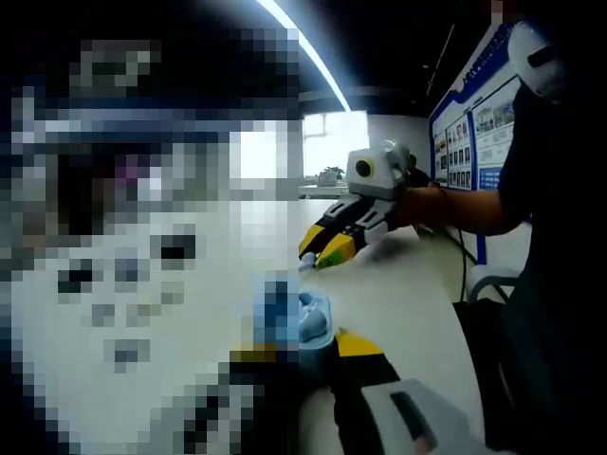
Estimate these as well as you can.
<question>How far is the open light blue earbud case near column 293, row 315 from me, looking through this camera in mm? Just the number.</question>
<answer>96</answer>
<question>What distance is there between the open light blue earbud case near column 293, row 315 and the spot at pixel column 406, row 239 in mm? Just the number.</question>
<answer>288</answer>
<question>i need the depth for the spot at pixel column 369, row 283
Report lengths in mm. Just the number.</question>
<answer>191</answer>
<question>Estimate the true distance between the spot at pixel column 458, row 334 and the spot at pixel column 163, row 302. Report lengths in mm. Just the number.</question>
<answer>258</answer>
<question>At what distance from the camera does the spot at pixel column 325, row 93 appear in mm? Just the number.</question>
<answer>3344</answer>
